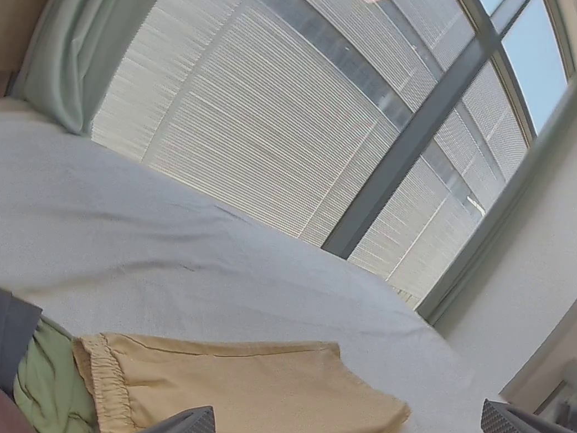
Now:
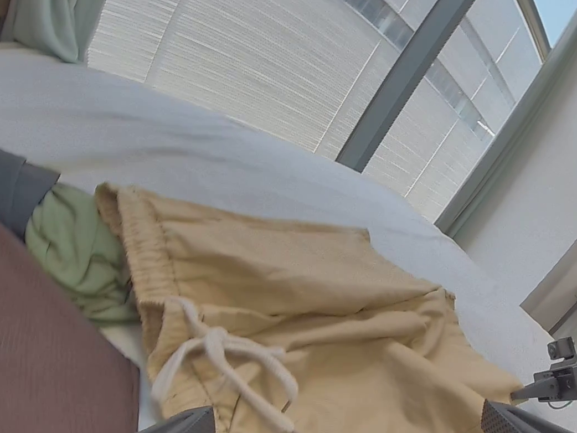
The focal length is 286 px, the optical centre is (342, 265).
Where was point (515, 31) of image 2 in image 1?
[501, 119]
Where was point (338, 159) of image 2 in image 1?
[326, 243]
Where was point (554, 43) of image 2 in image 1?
[540, 129]
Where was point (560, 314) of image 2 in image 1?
[544, 396]
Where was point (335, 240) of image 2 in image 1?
[304, 360]
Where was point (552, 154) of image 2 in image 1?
[536, 237]
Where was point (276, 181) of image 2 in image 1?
[254, 288]
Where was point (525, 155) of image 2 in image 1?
[510, 238]
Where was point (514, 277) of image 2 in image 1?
[498, 359]
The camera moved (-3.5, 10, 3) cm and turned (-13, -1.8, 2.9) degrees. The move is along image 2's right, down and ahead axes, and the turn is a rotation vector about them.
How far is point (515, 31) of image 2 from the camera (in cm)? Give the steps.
Same point in image 1: (501, 119)
Lens distortion: too large to triangulate
Estimated depth ≈ 135.7 cm
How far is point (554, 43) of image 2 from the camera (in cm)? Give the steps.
Same point in image 1: (540, 129)
Lens distortion: too large to triangulate
Estimated depth ≈ 147.7 cm
